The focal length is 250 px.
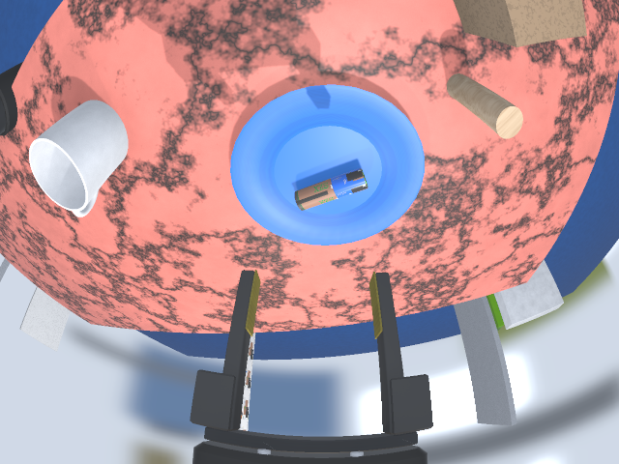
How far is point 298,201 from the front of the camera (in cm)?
23.9

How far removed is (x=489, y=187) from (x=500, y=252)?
0.18m

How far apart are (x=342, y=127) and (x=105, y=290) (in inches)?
26.41

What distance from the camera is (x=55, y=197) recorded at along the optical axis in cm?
15.9

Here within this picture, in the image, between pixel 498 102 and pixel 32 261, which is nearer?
pixel 498 102

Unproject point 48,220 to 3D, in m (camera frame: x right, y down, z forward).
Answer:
(-0.500, -0.021, 0.286)

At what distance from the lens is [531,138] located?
18.7 centimetres

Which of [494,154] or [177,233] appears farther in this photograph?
[177,233]

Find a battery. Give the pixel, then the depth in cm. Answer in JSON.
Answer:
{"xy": [331, 189], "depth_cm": 22.8}

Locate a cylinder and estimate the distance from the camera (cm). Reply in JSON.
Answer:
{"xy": [486, 105], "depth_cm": 12.0}

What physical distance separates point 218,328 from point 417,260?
51.7cm

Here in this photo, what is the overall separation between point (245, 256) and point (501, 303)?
196.1 cm

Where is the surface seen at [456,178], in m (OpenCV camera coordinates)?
(0.164, -0.060, 0.239)

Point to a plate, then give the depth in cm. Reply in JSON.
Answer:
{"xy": [323, 151], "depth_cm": 21.8}

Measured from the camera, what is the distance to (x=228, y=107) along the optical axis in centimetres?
18.8

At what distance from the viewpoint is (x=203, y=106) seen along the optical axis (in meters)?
0.18

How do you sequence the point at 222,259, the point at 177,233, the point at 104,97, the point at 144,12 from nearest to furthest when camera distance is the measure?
1. the point at 144,12
2. the point at 104,97
3. the point at 177,233
4. the point at 222,259

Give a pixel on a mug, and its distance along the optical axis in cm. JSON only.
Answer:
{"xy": [88, 150], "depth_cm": 14.5}

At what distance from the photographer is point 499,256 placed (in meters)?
0.35

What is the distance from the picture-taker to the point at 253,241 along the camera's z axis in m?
0.32

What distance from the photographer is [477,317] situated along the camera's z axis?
1.21 meters
